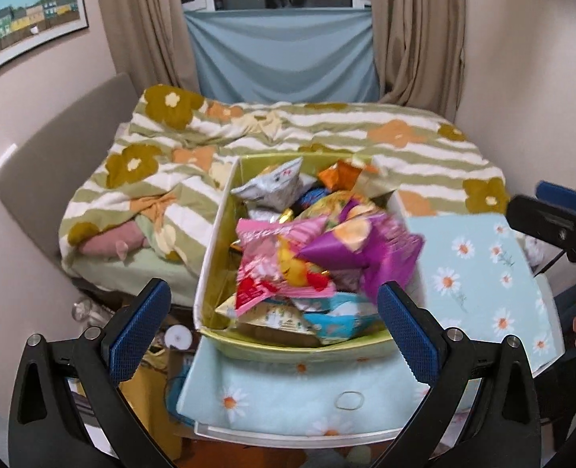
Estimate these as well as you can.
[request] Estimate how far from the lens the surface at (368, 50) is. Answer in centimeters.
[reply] ~118.3 centimeters
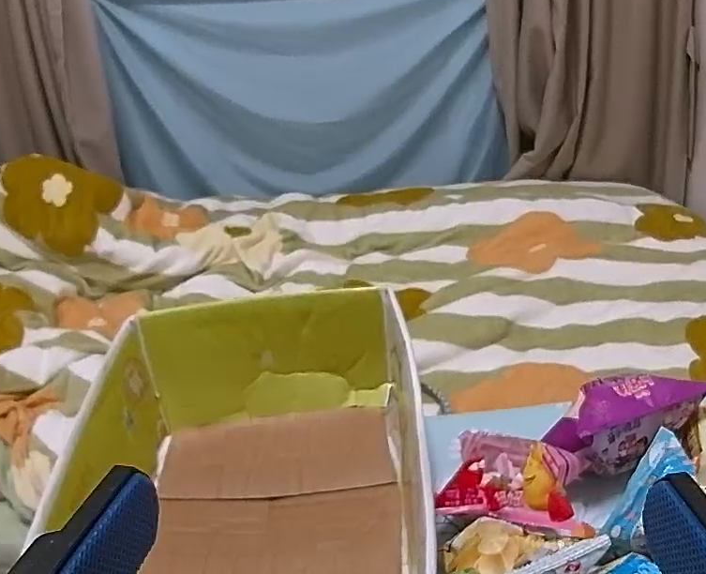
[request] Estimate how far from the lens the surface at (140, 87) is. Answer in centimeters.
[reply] ~161.4 centimeters
